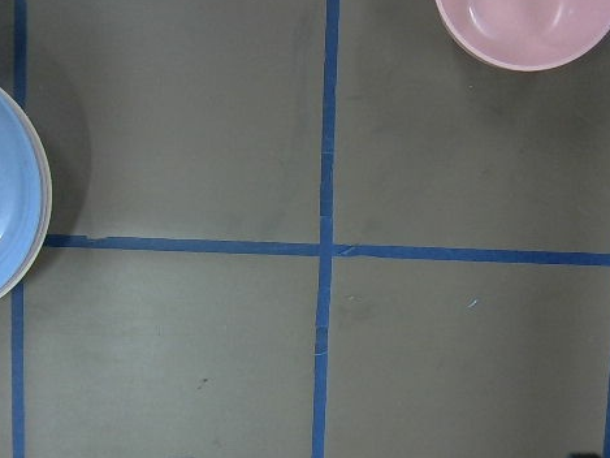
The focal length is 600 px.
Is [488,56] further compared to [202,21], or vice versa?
[202,21]

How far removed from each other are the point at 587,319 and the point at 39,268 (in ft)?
1.454

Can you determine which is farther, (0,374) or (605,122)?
(0,374)

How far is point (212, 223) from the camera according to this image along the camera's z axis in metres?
0.486

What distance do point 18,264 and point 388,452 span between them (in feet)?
1.065

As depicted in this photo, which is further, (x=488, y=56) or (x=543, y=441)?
(x=543, y=441)

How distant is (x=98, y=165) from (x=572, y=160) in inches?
14.85

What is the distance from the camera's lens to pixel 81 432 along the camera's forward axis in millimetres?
500

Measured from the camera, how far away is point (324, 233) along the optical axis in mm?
481

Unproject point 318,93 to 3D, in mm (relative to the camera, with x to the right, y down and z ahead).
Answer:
(10, -107, 478)

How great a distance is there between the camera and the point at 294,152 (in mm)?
480

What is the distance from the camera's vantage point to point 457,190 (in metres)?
0.473

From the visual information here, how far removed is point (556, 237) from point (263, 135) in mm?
247

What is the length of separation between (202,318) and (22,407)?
167 millimetres

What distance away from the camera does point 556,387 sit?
18.65 inches

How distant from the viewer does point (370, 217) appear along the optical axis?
18.82 inches

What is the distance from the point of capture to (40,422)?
50.1cm

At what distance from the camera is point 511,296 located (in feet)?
1.550

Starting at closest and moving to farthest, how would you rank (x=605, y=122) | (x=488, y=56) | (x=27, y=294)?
(x=488, y=56)
(x=605, y=122)
(x=27, y=294)

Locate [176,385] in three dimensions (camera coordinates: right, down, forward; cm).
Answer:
(-10.5, 12.8, 49.3)

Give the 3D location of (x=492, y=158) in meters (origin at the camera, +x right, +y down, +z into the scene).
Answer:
(0.148, -0.056, 0.471)

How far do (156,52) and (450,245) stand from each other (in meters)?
0.277

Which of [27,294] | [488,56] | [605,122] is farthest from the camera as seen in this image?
[27,294]
